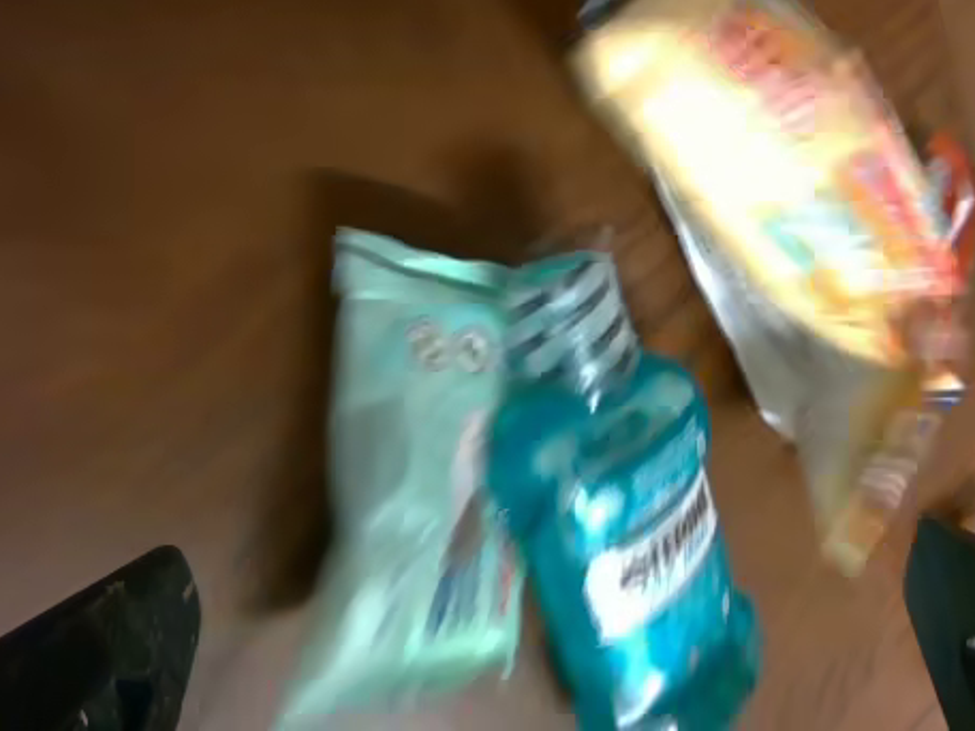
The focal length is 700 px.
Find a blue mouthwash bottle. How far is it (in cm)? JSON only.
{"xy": [599, 422], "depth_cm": 20.3}
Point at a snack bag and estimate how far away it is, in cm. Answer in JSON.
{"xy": [728, 88], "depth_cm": 16.9}
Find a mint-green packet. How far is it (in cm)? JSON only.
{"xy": [415, 627], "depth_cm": 18.4}
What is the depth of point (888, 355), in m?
0.208
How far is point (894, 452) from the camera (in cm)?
20.9
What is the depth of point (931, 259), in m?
0.210
